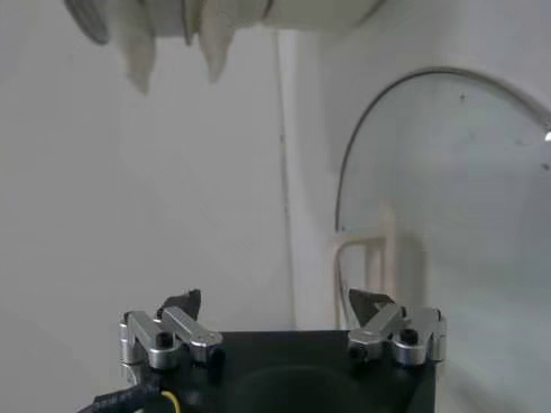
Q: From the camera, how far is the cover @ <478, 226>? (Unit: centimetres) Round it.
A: 22 centimetres.
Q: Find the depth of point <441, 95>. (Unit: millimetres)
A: It's 236 millimetres away.
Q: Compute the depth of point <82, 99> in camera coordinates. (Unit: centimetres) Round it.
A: Estimated at 55 centimetres.
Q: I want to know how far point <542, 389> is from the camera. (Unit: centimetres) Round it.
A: It's roughly 19 centimetres from the lens.
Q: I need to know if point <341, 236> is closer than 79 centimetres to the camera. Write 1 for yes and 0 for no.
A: 1
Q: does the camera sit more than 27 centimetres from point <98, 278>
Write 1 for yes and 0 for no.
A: 1
